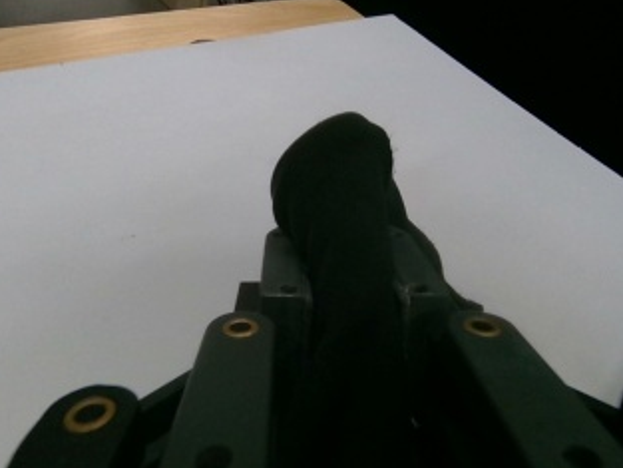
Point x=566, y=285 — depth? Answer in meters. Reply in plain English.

From where the picture was taken, point x=566, y=285 is about 0.312 m away.

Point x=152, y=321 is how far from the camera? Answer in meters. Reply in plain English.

The estimated depth of point x=152, y=321 from the camera is 0.211 m.

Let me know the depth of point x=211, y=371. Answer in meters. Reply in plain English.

The range from the camera to point x=211, y=371 is 0.062 m.

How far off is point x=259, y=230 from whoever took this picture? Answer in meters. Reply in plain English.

The estimated depth of point x=259, y=230 from the camera is 0.268 m.

